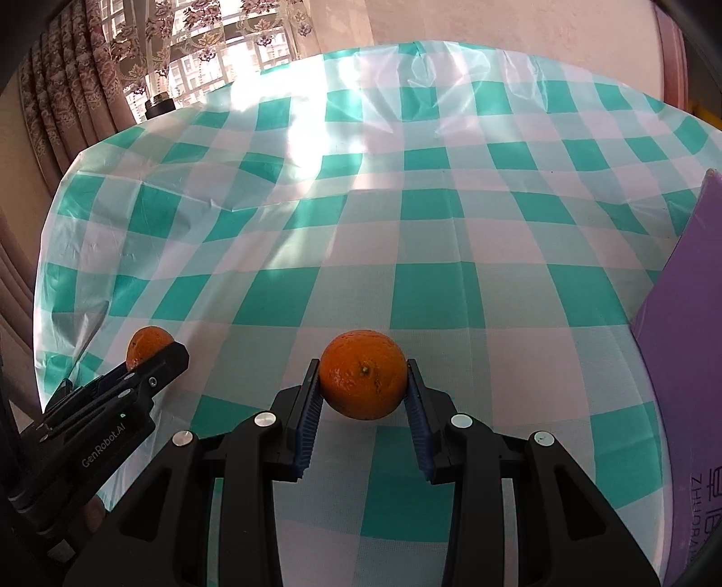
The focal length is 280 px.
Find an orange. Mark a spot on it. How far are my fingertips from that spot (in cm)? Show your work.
Where the fingertips would meet: pixel (364, 376), depth ≈ 12.9 cm
Orange: pixel (362, 370), depth ≈ 10.3 cm
Forward = object depth - fingertip depth = 10.3 - 12.9 = -2.6 cm
Right of the fingertips ≈ -0.1 cm
Down from the fingertips ≈ -1.0 cm
Straight-line distance = √(forward² + right² + down²) = √((-2.6)² + (-0.1)² + (-1.0)²) = 2.8 cm
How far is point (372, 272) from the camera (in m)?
0.195
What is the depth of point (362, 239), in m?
0.223
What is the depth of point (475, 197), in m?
0.241
